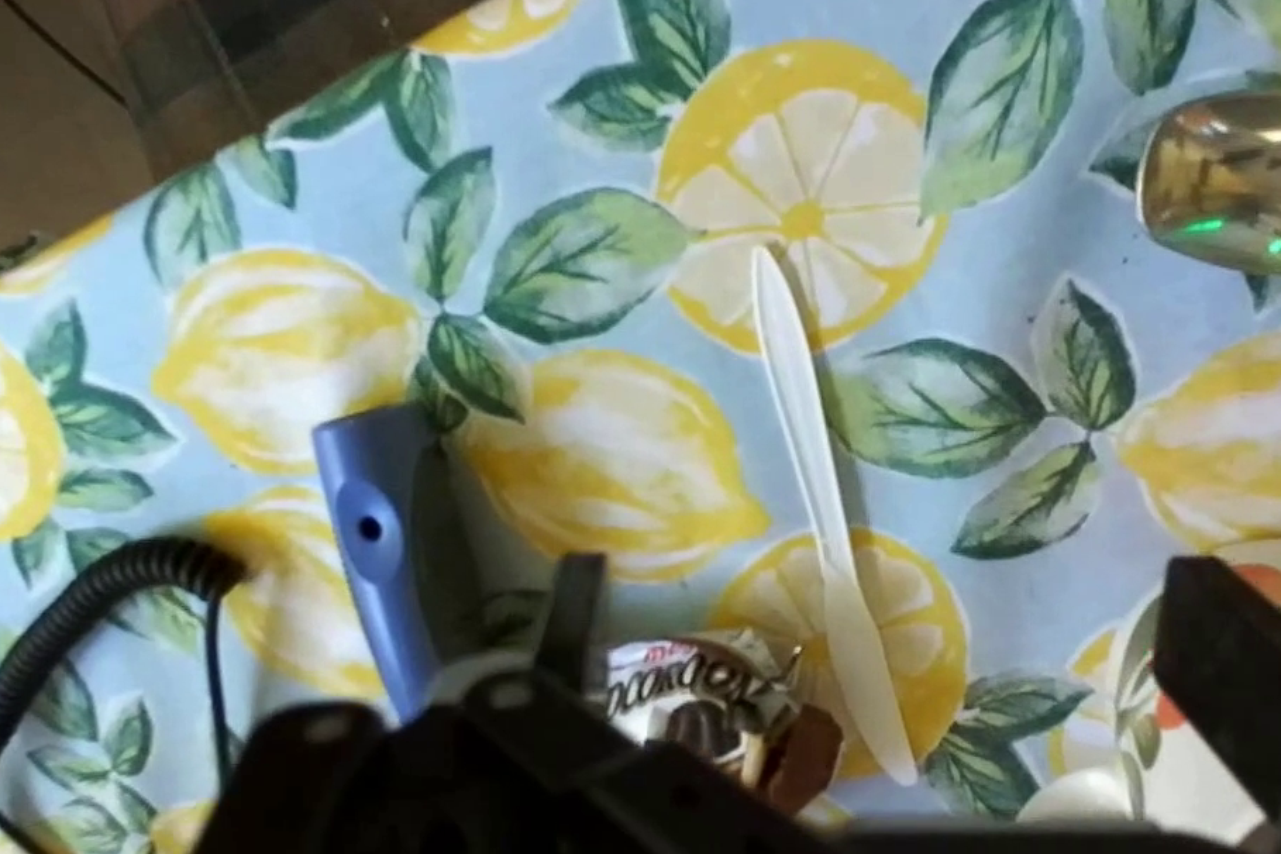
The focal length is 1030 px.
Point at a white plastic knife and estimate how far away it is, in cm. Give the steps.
Position in the image: (857, 651)
Edge pixels: (755, 250), (888, 773)
Span in the image = √((888 - 755)² + (773 - 250)²) = 540 px
Real span ≈ 15.1 cm
Depth = focal length · real span / span in the image = 1030 · 15.1 / 540 = 28.8 cm
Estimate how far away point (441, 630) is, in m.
0.287
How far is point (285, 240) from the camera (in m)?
0.295
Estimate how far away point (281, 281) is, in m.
0.299
